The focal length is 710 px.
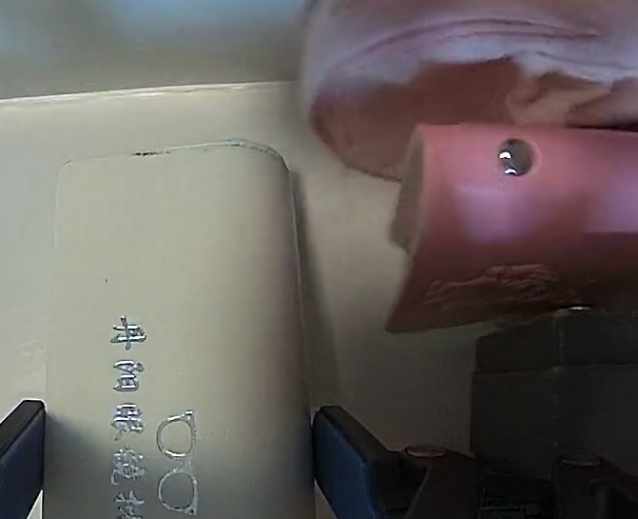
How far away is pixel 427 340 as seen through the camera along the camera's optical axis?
0.518 ft

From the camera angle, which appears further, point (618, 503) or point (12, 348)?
point (12, 348)

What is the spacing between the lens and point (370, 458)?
4.32 inches

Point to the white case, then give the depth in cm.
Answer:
[175, 337], 13.1 cm

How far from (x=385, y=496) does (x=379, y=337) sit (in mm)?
58

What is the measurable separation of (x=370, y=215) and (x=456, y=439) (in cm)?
5.5

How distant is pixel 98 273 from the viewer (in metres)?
0.135

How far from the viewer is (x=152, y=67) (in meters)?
0.158

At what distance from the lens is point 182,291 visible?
13.4 centimetres

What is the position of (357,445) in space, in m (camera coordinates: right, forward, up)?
(0.007, 0.116, -0.031)

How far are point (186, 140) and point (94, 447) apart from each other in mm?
76

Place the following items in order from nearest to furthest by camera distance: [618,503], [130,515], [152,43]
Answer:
[618,503] < [130,515] < [152,43]

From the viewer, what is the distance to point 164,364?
0.424 feet

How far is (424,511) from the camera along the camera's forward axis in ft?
0.285

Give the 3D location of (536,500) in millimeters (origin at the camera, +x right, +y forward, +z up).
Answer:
(31, 92, -33)

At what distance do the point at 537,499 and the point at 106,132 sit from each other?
0.422ft

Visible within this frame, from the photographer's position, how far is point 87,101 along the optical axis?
0.551 ft

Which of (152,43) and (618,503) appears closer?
(618,503)
